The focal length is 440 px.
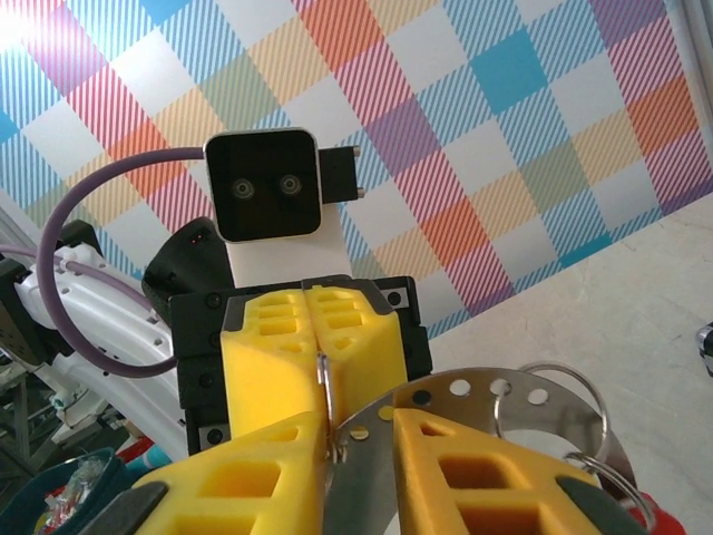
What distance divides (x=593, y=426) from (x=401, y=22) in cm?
62.4

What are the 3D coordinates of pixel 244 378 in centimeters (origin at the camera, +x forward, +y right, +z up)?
(10.8, -2.6, -2.7)

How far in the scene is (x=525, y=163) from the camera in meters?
0.674

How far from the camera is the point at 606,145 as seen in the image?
0.667m

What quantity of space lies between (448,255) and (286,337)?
63.9 centimetres

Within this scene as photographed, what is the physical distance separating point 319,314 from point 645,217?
770 mm

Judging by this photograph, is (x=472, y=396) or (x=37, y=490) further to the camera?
(x=37, y=490)

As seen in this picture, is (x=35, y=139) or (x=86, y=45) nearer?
(x=86, y=45)

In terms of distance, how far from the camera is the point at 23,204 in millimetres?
684

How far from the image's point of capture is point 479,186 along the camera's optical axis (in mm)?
685

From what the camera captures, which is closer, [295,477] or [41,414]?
[295,477]

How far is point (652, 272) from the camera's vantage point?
1.853ft

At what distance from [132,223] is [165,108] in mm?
190

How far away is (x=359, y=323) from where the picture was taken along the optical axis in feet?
0.410

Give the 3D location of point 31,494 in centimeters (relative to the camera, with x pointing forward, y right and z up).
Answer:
(80.7, -59.4, -41.9)

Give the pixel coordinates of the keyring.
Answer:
(497, 414)

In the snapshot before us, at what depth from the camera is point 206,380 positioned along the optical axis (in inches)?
6.57

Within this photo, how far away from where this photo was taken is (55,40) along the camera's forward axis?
1.983ft
